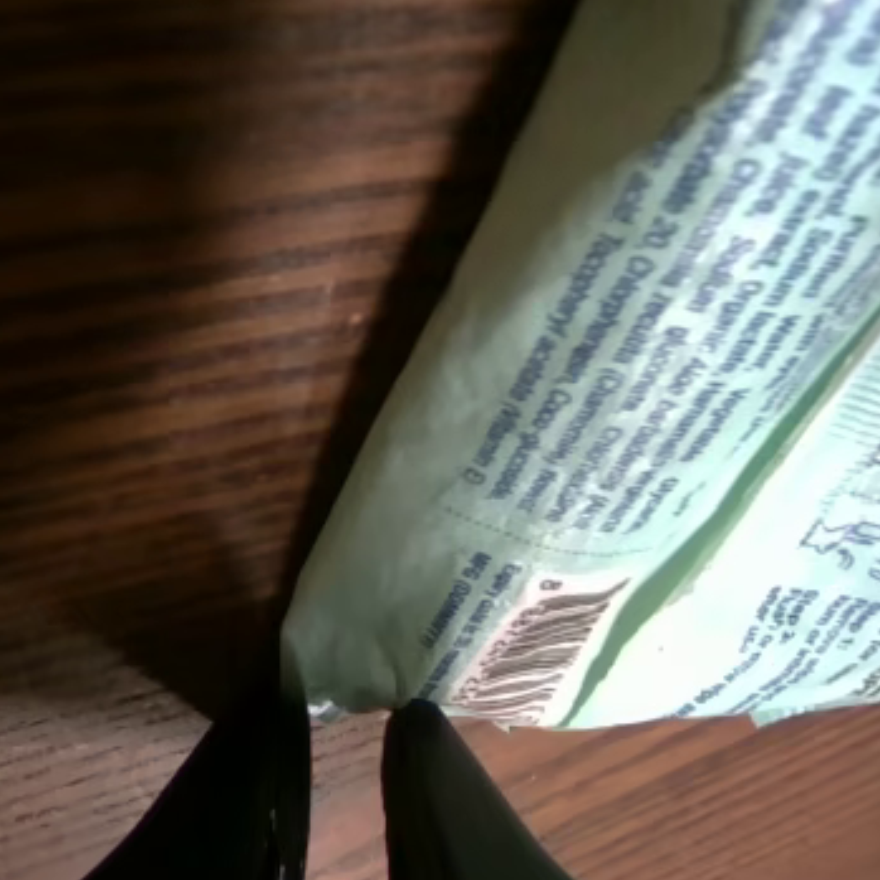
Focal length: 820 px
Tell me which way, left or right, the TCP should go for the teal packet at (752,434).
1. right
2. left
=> 1
